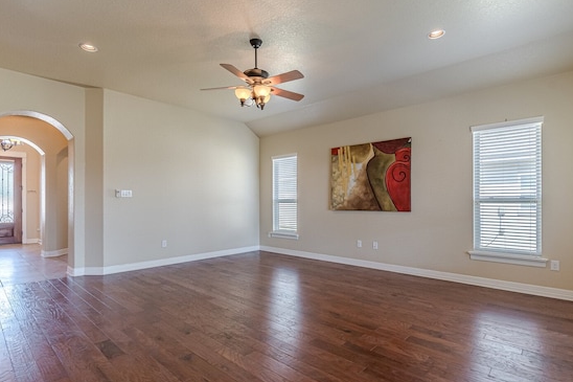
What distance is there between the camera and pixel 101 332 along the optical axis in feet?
9.05

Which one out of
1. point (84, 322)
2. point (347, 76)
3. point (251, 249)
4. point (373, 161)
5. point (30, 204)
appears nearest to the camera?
point (84, 322)

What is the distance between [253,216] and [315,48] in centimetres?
448

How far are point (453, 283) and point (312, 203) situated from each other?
2925 mm

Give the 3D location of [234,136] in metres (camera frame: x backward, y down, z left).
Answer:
(-6.98, -1.21, 1.17)

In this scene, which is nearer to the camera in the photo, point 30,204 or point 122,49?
point 122,49

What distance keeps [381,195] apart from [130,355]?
4.39m

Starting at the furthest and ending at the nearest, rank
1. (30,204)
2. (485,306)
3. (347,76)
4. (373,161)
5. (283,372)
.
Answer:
(30,204)
(373,161)
(347,76)
(485,306)
(283,372)

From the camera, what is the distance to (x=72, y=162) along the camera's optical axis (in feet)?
16.0

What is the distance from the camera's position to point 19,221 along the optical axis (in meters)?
8.42

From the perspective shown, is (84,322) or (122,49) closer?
(84,322)

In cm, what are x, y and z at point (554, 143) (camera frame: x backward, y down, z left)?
(-397, -58, -333)

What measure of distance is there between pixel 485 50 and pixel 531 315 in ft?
9.82

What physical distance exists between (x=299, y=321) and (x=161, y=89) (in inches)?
162

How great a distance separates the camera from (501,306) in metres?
3.58

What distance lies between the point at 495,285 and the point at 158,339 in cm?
433

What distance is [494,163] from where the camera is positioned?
4415 mm

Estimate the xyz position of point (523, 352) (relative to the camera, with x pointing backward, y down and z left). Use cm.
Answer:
(-249, 129, -189)

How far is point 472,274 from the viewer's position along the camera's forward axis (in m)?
4.51

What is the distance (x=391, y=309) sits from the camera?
344 cm

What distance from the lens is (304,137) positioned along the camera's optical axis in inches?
262

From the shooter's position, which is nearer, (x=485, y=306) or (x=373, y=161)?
(x=485, y=306)

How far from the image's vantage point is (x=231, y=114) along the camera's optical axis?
648 centimetres
